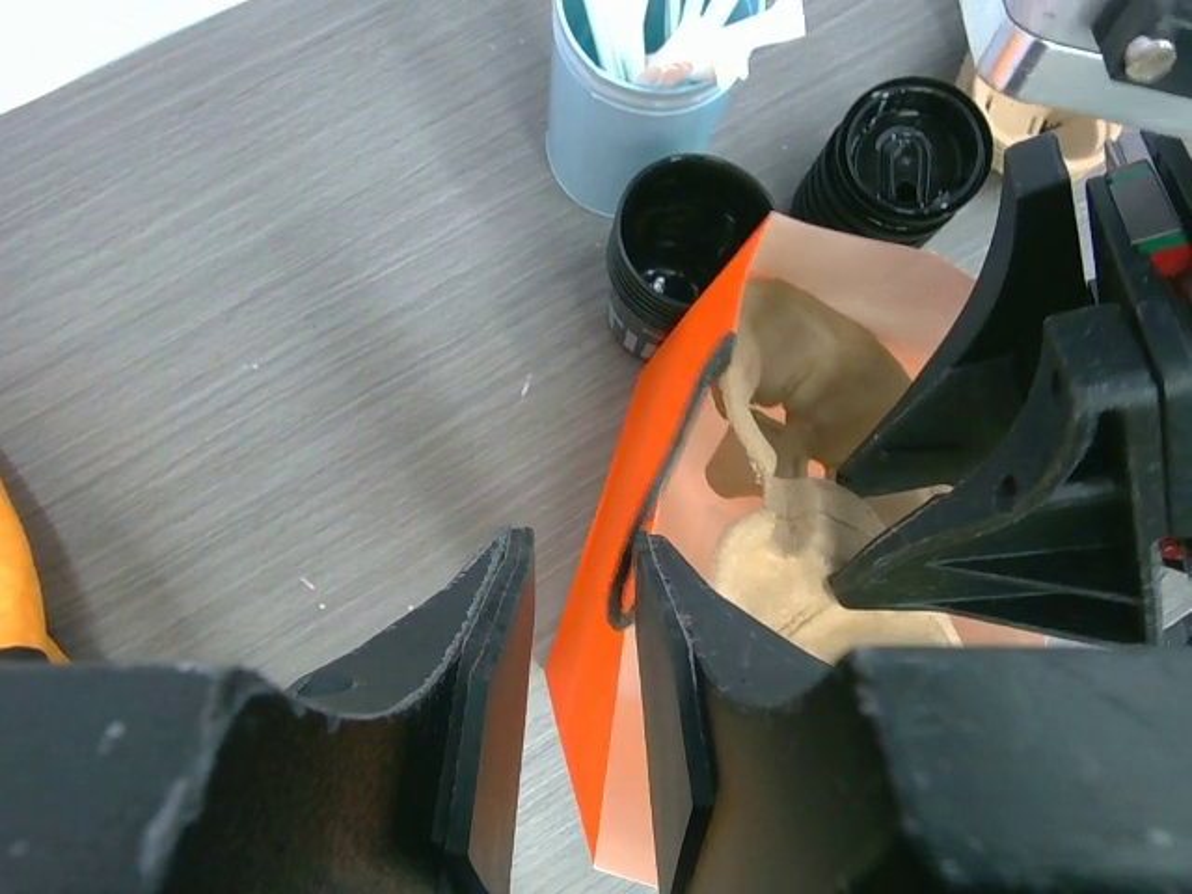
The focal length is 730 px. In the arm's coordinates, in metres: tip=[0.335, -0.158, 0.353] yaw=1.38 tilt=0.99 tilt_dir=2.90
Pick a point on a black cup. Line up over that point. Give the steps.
Black cup: at (680, 224)
Going straight down, the gripper lands at: (547, 537)
Error right in the image: about 0.069 m
Error up in the image: about 0.171 m
Image right, in the arm's axes = (cos(yaw), sin(yaw)) = (cos(1.38), sin(1.38)) = (0.190, 0.982)
Image up, in the arm's axes = (-sin(yaw), cos(yaw)) = (-0.982, 0.190)
Move = error right * image right + error up * image up = 0.069 * (0.190, 0.982) + 0.171 * (-0.982, 0.190) = (-0.155, 0.100) m
New position = tip + move = (0.335, -0.158) + (-0.155, 0.100) = (0.180, -0.058) m
Length of the move = sqrt((-0.155)^2 + 0.100^2) = 0.184 m
Lined up before moving (within 0.02 m)? 0.184 >= 0.02, so no
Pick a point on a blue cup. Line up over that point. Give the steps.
Blue cup: at (634, 101)
Going straight down, the gripper lands at: (547, 537)
Error right in the image: about 0.038 m
Error up in the image: about 0.218 m
Image right, in the arm's axes = (cos(yaw), sin(yaw)) = (cos(1.38), sin(1.38)) = (0.190, 0.982)
Image up, in the arm's axes = (-sin(yaw), cos(yaw)) = (-0.982, 0.190)
Move = error right * image right + error up * image up = 0.038 * (0.190, 0.982) + 0.218 * (-0.982, 0.190) = (-0.207, 0.079) m
New position = tip + move = (0.335, -0.158) + (-0.207, 0.079) = (0.128, -0.079) m
Length of the move = sqrt((-0.207)^2 + 0.079^2) = 0.222 m
Lined up before moving (within 0.02 m)? 0.222 >= 0.02, so no
